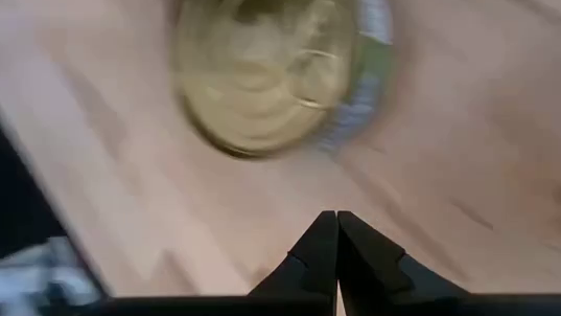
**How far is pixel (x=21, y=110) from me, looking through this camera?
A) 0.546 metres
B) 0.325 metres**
B

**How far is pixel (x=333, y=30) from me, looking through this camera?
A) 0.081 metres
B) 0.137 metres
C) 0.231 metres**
B

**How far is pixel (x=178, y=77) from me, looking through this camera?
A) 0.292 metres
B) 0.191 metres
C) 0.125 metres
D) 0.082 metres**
B

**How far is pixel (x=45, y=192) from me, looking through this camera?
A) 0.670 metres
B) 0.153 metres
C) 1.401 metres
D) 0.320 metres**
D

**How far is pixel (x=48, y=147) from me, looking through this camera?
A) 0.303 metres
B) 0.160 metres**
A

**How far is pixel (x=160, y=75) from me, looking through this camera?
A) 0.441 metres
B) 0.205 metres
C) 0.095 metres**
B

